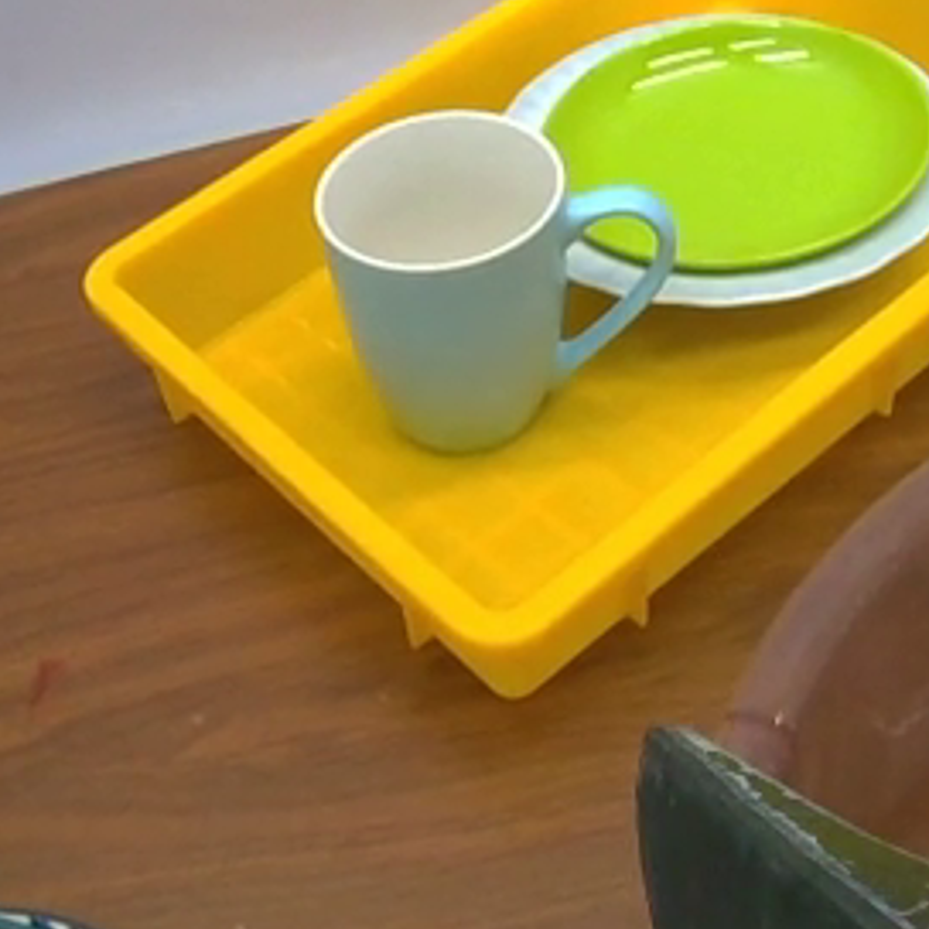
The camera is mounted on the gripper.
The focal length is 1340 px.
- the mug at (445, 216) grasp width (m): 0.114
